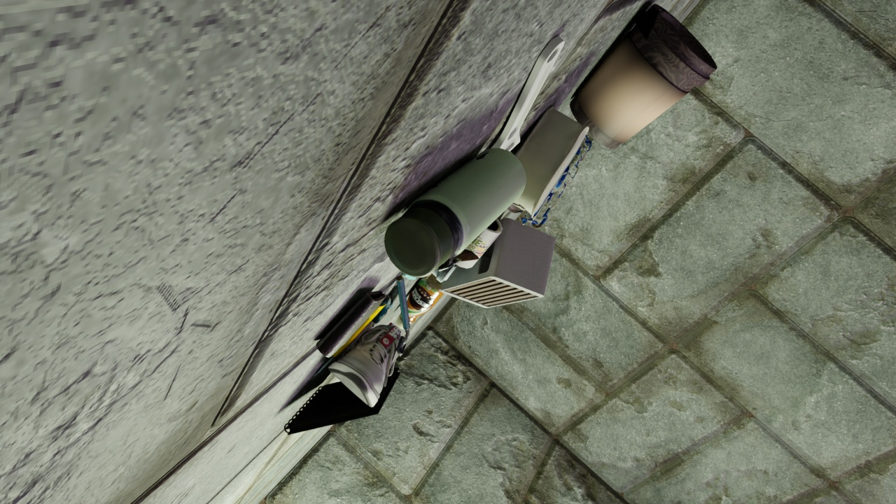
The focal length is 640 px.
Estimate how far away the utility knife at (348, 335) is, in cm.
104.2
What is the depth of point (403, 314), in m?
1.06
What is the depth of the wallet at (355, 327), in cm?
87.6
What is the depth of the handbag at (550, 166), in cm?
112.7
